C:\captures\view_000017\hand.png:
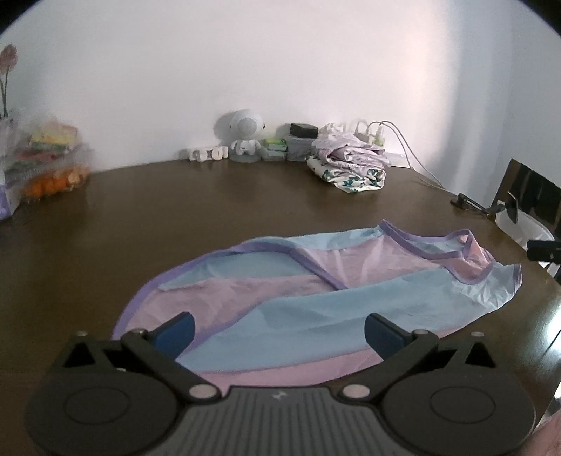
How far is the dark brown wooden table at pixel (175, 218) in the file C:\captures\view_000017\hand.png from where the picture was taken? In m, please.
That's 0.385 m.
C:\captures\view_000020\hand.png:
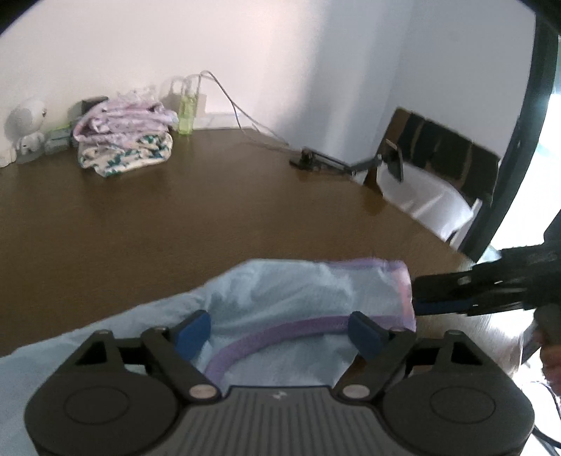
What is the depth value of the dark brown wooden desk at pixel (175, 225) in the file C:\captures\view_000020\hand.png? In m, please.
0.246 m.
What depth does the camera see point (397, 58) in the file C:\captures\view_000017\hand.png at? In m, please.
Roughly 0.603 m.
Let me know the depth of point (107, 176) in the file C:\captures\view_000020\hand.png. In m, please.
0.300 m.
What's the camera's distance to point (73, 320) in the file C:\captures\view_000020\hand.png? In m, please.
Its depth is about 0.137 m.
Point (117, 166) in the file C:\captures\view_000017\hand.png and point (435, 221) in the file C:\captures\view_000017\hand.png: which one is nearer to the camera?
Point (435, 221) in the file C:\captures\view_000017\hand.png sits closer.
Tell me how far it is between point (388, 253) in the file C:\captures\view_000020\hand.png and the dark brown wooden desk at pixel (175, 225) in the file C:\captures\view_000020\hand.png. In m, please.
Around 0.234 m, point to point.
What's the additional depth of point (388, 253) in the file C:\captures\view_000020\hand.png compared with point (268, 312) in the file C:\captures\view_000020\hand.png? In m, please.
Around 0.114 m deeper.
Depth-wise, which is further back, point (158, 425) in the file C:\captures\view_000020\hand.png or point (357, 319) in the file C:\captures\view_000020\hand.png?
The farther one is point (357, 319) in the file C:\captures\view_000020\hand.png.
